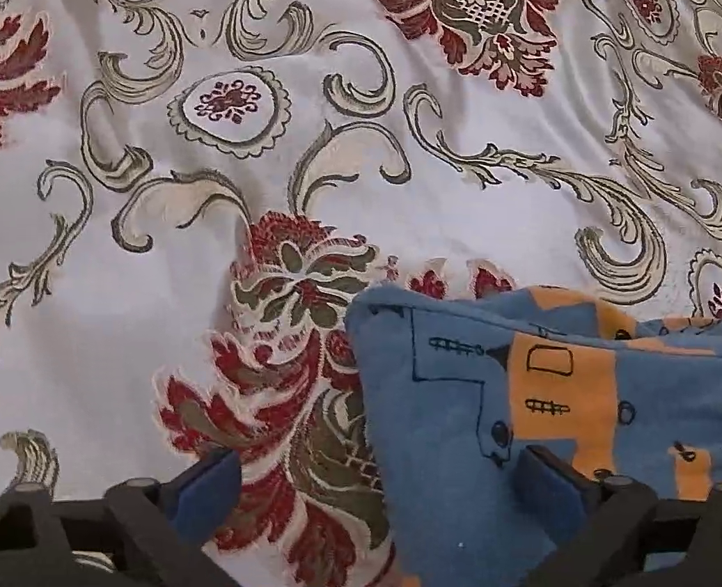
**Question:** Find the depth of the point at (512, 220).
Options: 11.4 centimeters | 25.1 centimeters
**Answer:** 25.1 centimeters

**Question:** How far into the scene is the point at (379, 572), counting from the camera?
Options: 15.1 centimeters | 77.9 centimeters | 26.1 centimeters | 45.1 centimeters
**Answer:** 15.1 centimeters

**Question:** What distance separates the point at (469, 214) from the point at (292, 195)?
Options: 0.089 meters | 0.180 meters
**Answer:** 0.089 meters

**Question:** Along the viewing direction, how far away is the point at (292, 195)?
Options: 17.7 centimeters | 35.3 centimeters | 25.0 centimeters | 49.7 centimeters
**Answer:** 25.0 centimeters

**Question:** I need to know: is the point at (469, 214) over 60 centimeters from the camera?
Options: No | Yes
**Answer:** No

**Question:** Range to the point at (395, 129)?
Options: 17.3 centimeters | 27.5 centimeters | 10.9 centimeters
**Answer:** 27.5 centimeters

